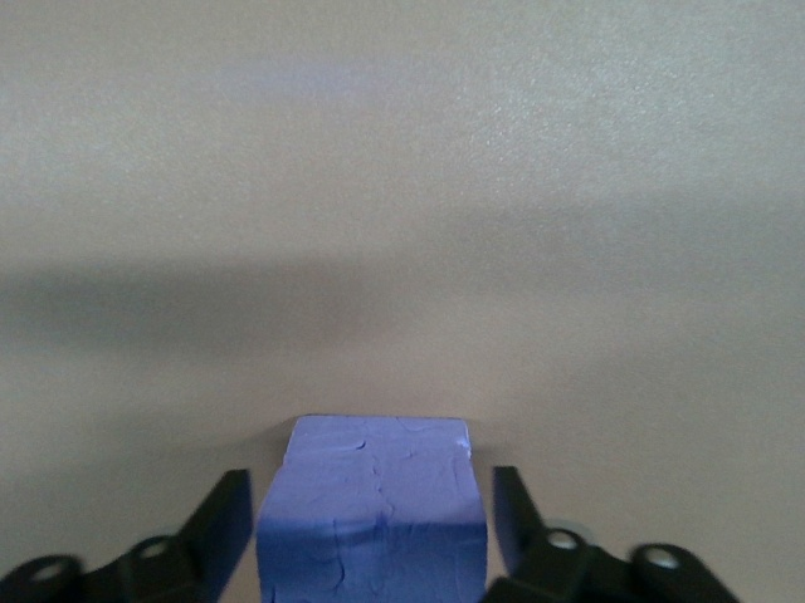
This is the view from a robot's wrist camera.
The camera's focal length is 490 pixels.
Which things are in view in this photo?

A bluish-purple block, two black gripper fingers with metal screws, and a plain greyish-beige surface.

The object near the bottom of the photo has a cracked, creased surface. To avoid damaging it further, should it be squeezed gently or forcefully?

Gently

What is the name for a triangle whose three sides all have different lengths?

A scalene triangle

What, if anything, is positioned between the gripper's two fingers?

A bluish-purple block

Tell me the distance from the camera to the purple block @ (371, 504).

13 cm

